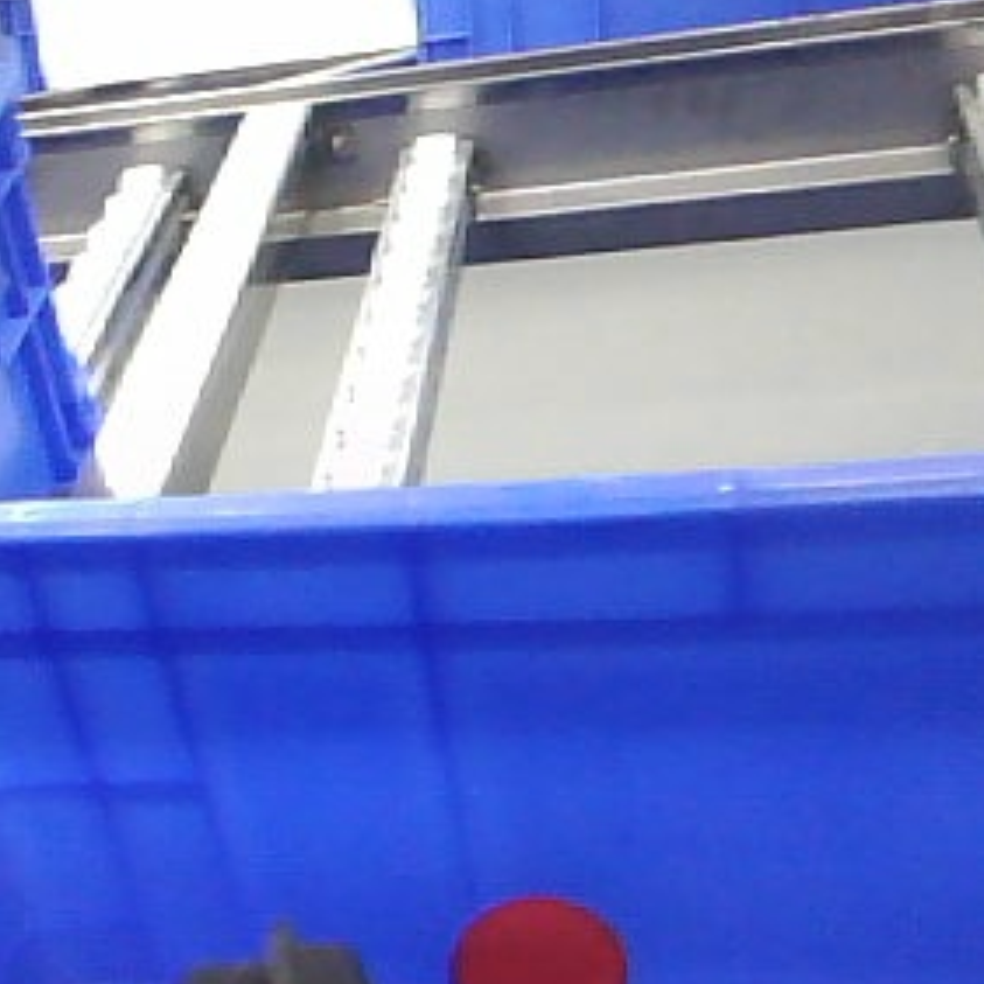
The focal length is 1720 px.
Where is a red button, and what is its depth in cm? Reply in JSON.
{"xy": [541, 968], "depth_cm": 38.0}
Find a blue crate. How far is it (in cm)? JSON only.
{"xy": [954, 775], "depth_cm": 39.3}
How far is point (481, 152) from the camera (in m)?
1.021
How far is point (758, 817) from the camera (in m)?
0.412
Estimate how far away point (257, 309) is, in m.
0.870
